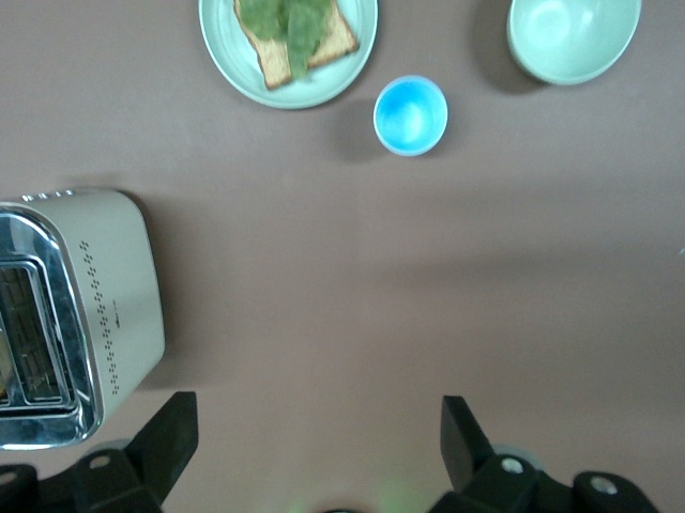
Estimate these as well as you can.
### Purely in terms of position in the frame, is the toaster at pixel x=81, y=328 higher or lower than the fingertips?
higher

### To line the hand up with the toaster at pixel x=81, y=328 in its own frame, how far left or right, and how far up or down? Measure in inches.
left: 9.5; down: 0.9

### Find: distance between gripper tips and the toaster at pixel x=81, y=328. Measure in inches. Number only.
13.0

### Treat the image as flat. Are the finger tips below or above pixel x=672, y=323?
below

